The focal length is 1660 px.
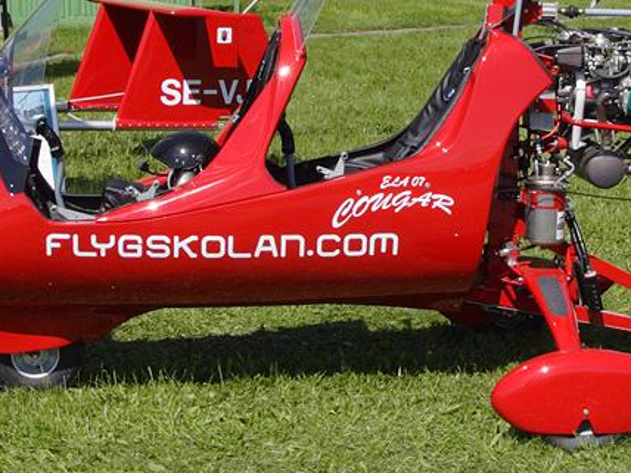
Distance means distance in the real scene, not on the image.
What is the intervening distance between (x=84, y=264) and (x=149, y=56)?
15.4ft

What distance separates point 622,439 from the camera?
235 inches

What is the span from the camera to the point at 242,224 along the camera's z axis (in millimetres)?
6195

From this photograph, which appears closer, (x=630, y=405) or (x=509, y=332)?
(x=630, y=405)

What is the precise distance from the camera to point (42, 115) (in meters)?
6.81

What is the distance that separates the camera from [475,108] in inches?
248

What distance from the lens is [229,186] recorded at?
6.22m

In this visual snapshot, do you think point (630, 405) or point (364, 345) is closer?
point (630, 405)

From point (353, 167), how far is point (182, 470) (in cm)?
150

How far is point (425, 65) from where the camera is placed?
60.9 ft

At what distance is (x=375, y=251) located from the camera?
628 centimetres

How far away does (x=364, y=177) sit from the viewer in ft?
20.5

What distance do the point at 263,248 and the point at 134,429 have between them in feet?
2.65

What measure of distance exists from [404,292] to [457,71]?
925 millimetres

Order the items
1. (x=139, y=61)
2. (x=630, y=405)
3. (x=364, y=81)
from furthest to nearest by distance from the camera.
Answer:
(x=364, y=81)
(x=139, y=61)
(x=630, y=405)

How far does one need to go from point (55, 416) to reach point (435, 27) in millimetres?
18613

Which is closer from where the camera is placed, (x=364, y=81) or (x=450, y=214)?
(x=450, y=214)

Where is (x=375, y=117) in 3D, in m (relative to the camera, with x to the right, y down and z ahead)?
(0.51, -1.03, 14.29)

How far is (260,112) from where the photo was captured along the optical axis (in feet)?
20.8

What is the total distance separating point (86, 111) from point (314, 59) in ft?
27.3

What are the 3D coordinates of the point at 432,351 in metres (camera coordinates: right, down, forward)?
(0.51, 0.49, 7.22)

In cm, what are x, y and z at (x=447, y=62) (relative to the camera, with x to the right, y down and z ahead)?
(151, -199, 1891)

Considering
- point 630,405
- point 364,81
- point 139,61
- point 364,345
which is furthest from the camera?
point 364,81
